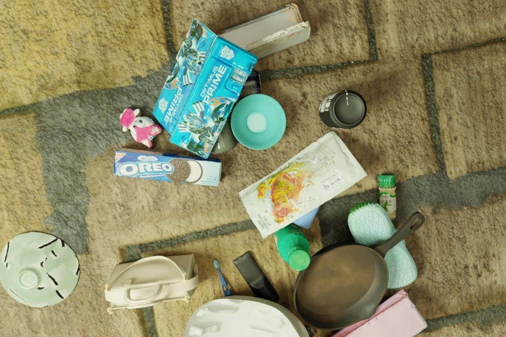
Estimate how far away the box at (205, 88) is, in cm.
100.2
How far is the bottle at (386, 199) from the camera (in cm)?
116.4
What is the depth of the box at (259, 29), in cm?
106.4
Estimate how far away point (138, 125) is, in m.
1.036
